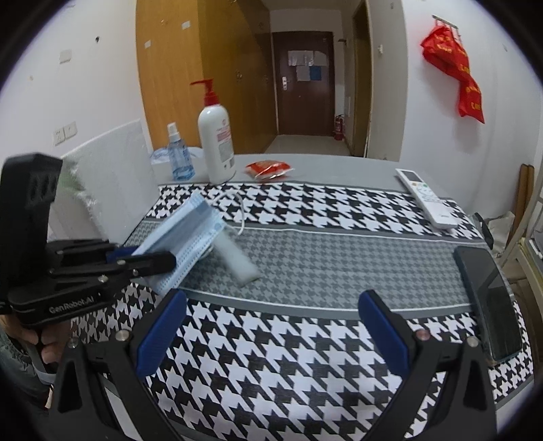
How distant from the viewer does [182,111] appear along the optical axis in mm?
1231

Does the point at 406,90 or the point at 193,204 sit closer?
the point at 193,204

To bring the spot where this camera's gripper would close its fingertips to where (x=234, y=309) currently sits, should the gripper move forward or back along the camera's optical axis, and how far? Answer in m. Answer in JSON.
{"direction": "forward", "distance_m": 0.047}

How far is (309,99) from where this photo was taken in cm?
308.3

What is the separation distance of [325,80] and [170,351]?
3.902 meters

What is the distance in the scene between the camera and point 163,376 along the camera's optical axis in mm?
122

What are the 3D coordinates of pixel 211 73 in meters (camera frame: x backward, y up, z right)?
(-1.133, 1.136, -0.430)

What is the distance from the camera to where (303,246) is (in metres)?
0.232

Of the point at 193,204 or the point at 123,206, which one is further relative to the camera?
the point at 123,206

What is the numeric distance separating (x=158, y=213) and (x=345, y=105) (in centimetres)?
352.6

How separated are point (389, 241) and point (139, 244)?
33.7cm

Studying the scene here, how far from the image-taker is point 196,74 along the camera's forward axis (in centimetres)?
103.8

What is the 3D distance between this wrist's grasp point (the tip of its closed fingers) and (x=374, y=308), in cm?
6.4

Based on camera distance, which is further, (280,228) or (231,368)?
(280,228)

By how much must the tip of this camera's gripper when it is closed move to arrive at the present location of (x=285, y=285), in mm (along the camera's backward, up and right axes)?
(-65, -15, 12)

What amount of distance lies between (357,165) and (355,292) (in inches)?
13.09

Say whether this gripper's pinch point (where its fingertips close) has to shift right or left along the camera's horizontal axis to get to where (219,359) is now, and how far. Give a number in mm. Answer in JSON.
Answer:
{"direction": "left", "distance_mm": 42}

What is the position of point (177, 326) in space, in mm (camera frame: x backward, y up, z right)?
(-92, -50, -49)

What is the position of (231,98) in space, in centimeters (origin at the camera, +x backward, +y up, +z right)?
(-154.1, 116.2, -35.0)

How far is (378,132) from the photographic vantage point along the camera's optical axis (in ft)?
4.637

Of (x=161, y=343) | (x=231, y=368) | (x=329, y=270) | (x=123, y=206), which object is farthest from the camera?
(x=123, y=206)

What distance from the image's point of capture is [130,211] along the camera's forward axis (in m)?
0.273

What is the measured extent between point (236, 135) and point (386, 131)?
1.297 m

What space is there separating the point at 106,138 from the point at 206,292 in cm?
25.1

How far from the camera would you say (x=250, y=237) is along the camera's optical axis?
252mm

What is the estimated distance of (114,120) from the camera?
0.974m

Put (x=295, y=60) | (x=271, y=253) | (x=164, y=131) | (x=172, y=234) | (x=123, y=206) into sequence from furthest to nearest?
(x=295, y=60) > (x=164, y=131) > (x=123, y=206) > (x=271, y=253) > (x=172, y=234)
